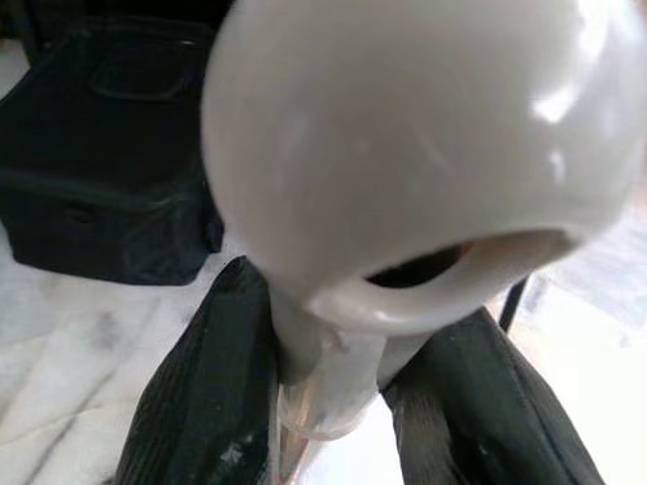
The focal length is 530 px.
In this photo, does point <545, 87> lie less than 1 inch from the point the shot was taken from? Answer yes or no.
No

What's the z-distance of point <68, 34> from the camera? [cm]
100.4 centimetres

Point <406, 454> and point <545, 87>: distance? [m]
0.051 metres

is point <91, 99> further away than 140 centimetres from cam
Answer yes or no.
No

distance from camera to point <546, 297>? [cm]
105.5 centimetres

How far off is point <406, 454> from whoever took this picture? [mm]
75 millimetres

